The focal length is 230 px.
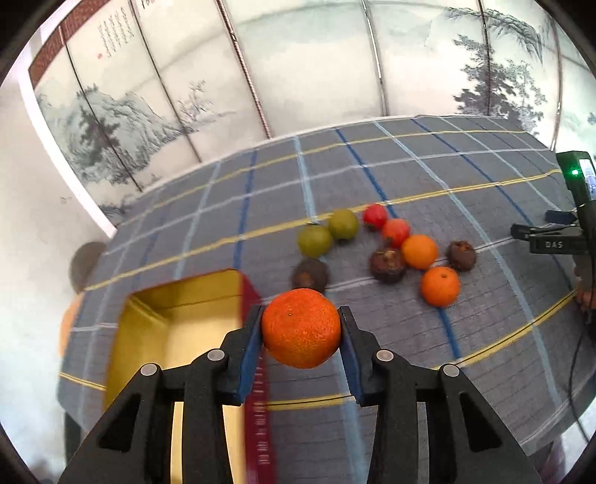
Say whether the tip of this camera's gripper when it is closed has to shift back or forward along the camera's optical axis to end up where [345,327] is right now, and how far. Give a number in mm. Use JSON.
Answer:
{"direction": "back", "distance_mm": 39}

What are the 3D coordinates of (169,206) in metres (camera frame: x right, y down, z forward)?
(-0.303, -0.106, 0.467)

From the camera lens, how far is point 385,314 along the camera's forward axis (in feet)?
0.64

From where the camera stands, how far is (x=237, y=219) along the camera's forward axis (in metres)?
0.35

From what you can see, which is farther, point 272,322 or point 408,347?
point 408,347

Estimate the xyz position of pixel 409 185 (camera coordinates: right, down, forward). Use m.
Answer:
(0.165, -0.099, 0.303)

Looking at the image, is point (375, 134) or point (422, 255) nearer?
point (422, 255)

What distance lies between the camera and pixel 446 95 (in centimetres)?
61.6

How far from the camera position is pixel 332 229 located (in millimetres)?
249

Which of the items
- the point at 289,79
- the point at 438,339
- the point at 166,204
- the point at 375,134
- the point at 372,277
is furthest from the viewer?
the point at 289,79

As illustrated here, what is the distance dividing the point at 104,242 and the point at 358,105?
192.0 cm

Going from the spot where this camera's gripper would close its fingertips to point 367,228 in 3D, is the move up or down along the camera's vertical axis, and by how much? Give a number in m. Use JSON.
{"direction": "up", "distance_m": 0.063}

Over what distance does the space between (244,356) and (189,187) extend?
0.53 m

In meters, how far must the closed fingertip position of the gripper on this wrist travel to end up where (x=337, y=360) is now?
0.08

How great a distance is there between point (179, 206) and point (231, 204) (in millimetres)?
158

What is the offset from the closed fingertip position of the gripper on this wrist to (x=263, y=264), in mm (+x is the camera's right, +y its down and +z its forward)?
(-42, -19, 143)

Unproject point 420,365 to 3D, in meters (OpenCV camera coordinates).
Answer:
(0.101, 0.095, 0.153)

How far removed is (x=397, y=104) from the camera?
28.54 inches

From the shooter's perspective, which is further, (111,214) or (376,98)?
(111,214)

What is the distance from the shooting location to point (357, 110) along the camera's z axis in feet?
2.54

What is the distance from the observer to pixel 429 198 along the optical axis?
27.6 centimetres

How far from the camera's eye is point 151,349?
22.7 centimetres

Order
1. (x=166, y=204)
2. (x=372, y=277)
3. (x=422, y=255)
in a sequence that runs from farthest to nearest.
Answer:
(x=166, y=204), (x=372, y=277), (x=422, y=255)

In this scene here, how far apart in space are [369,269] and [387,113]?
33.44 inches

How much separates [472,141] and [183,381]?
0.60 metres

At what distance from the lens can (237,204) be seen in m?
0.38

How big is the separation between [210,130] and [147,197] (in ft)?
1.77
